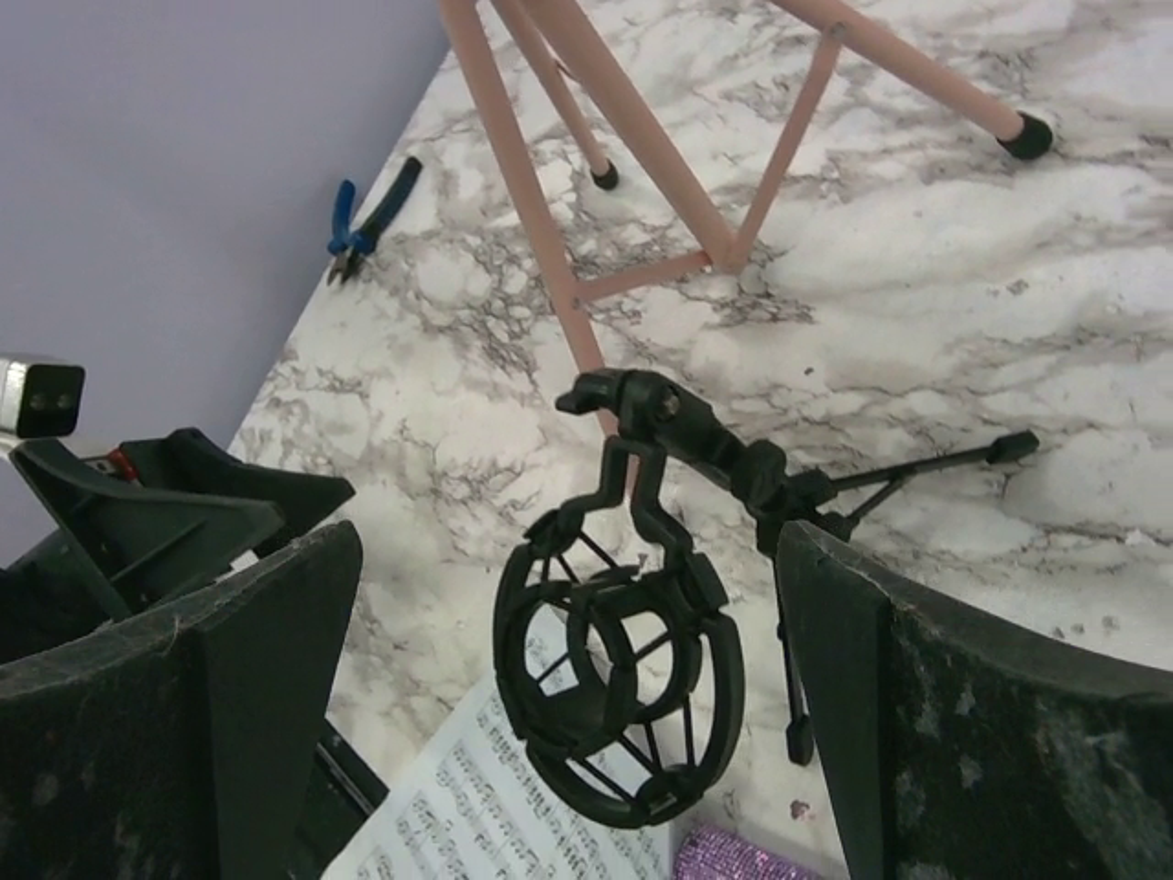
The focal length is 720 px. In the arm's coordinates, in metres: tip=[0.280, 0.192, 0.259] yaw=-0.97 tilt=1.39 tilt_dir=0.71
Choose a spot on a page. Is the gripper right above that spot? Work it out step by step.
Page: pixel (470, 814)
Spot straight below the gripper: (705, 612)
Offset right in the image ≈ -0.239 m
Offset up in the image ≈ -0.045 m
Image right, in the arm's axes = (cos(yaw), sin(yaw)) = (cos(-0.97), sin(-0.97)) = (0.565, -0.825)
Image up, in the arm's axes = (-sin(yaw), cos(yaw)) = (0.825, 0.565)
Move = offset right × image right + offset up × image up = -0.239 × (0.565, -0.825) + (-0.045) × (0.825, 0.565) = (-0.172, 0.172) m
Target = tip + move = (0.280, 0.192) + (-0.172, 0.172) = (0.108, 0.364) m
Length of the move = √((-0.172)² + 0.172²) = 0.243 m
Lined up (within 0.02 m)? 0.243 ≥ 0.02, so no
